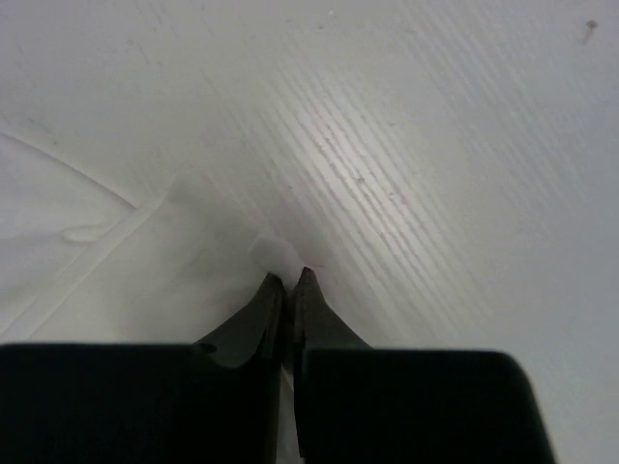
**What depth does the camera see the surface at (391, 233) at? (in centimeters)**
About 16.0 cm from the camera.

**Is the surface at (184, 31) at less than 10 cm from the camera?**
no

**Could you estimate how far the surface at (343, 133) is from the camera? (in centimeters)**
Its depth is about 15.8 cm.

**9 cm: is the surface at (449, 192) farther than that from the camera?**
yes

**Compute the depth of the surface at (421, 274) in camera coordinates. (in centimeters)**
The camera is 16.0 cm from the surface at (421, 274).

